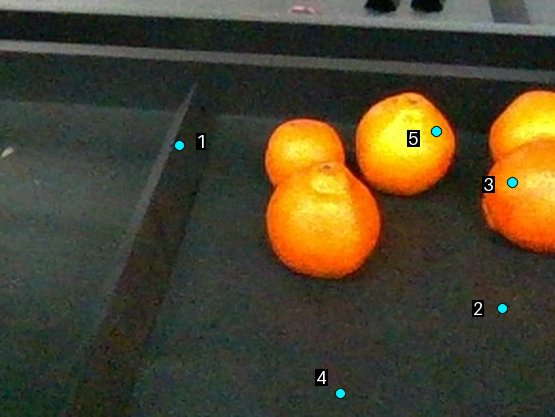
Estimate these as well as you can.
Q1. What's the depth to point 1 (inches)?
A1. 28.5 inches

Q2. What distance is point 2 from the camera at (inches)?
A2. 25.6 inches

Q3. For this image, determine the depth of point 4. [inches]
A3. 23.3 inches

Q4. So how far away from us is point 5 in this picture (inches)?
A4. 28.7 inches

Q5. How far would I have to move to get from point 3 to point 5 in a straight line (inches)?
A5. 3.6 inches

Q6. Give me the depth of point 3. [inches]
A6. 26.6 inches

